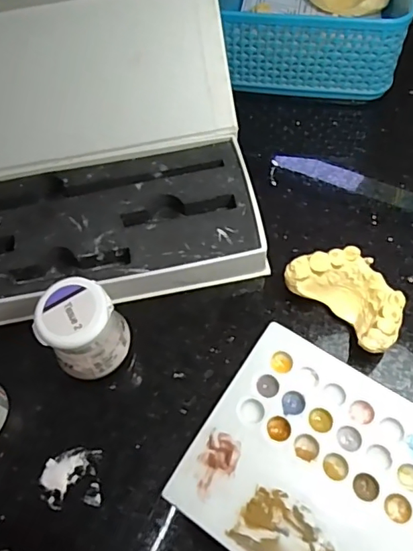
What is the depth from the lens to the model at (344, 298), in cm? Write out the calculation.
Edge pixels: (293, 259), (396, 342)
Physical size parallel to the image plane: about 6.7 cm
Size in pixels = sqrt((396 - 293)^2 + (342 - 259)^2) = 132 px
Focal length: about 500 px
Depth = focal length * physical size / size in pixels = 500 * 6.7 / 132 = 25.4 cm
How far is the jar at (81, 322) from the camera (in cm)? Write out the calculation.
Edge pixels: (49, 287), (117, 368)
Physical size parallel to the image plane: about 5.1 cm
Size in pixels = sqrt((117 - 49)^2 + (368 - 287)^2) = 106 px
Depth = focal length * physical size / size in pixels = 500 * 5.1 / 106 = 24.1 cm
